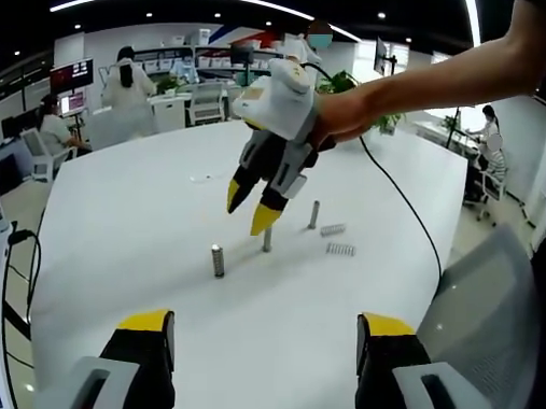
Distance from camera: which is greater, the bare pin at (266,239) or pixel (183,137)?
The farther one is pixel (183,137).
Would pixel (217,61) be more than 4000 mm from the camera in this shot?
Yep
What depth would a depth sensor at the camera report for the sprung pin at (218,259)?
Roughly 303 mm.
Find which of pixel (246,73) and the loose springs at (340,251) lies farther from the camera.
Pixel (246,73) is more distant.
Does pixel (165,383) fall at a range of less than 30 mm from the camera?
Nope
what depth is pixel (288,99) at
Maybe 192 mm.
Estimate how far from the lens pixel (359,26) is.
About 4159 mm from the camera.
